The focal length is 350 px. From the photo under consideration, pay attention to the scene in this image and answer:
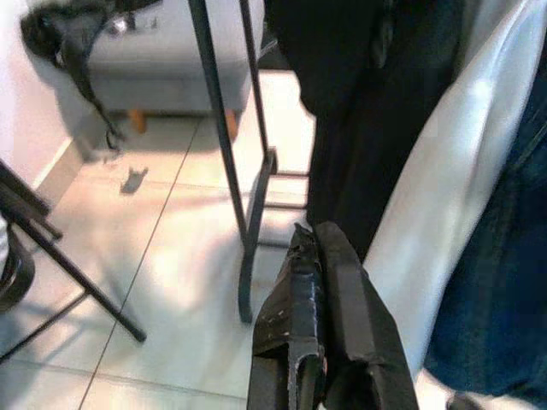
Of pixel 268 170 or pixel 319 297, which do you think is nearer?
pixel 319 297

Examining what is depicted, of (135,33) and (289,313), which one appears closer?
(289,313)

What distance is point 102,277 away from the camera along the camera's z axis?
2.700ft

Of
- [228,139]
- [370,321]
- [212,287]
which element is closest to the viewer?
[370,321]

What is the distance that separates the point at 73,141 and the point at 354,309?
1129 mm

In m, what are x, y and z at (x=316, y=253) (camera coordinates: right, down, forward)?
(0.010, 0.013, 0.084)

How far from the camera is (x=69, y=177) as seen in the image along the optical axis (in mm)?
999

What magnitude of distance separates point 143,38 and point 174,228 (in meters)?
0.481

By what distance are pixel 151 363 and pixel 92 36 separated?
79.3cm

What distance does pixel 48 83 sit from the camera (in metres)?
0.912

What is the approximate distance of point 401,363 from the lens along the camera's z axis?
6.1cm

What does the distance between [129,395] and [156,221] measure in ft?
1.320

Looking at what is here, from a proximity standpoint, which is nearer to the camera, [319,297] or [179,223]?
[319,297]

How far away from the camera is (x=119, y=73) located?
885 mm

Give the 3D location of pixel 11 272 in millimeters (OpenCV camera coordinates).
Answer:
(-394, 107, 509)

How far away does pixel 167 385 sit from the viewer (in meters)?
0.702

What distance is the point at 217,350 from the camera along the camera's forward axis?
737mm

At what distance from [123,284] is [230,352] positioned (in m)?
0.301

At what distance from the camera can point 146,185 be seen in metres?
0.974

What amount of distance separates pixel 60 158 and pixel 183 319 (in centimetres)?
58.5

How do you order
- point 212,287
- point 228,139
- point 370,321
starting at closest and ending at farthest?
point 370,321, point 228,139, point 212,287

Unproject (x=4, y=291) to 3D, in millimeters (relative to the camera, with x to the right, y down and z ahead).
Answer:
(-400, 133, 503)

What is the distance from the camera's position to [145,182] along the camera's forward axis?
98.0 centimetres
